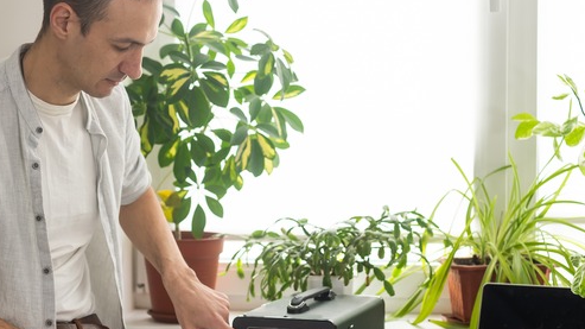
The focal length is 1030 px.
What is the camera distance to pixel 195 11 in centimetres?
261

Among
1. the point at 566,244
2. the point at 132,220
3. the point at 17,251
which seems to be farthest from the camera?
the point at 566,244

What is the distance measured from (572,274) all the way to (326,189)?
64cm

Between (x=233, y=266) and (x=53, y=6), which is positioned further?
(x=233, y=266)

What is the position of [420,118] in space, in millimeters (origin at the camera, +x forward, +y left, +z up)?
(2568, -320, 115)

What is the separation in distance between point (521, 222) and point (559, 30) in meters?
0.49

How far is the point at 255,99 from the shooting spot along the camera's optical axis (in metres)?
2.36

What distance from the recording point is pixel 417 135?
2.57 meters

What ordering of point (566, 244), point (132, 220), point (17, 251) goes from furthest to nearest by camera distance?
1. point (566, 244)
2. point (132, 220)
3. point (17, 251)

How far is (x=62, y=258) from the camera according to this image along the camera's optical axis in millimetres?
1913

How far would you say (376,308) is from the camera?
7.17 feet

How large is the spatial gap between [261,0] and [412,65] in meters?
0.41

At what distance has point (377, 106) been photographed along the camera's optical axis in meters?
2.58

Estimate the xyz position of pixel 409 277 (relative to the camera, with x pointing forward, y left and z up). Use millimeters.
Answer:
(2563, -294, -282)

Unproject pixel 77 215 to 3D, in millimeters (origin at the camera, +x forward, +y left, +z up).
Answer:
(1921, 401, -95)

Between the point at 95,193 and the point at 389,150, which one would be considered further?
the point at 389,150

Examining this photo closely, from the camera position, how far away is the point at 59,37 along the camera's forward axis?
1807 mm

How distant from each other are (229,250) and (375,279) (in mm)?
387

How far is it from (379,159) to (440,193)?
0.18 metres

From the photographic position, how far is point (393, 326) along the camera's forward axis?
2400 millimetres

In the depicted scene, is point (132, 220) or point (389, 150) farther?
point (389, 150)

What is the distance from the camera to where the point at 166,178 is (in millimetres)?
2634

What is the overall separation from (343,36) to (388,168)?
1.14 ft
